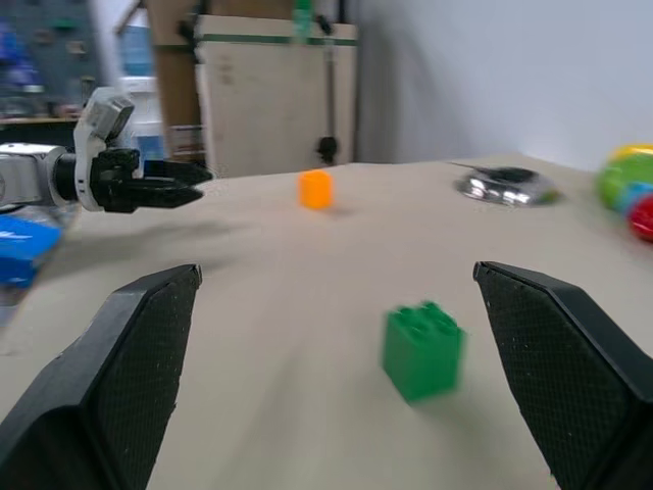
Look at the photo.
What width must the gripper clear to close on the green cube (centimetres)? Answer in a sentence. It measures about 4.7 cm.
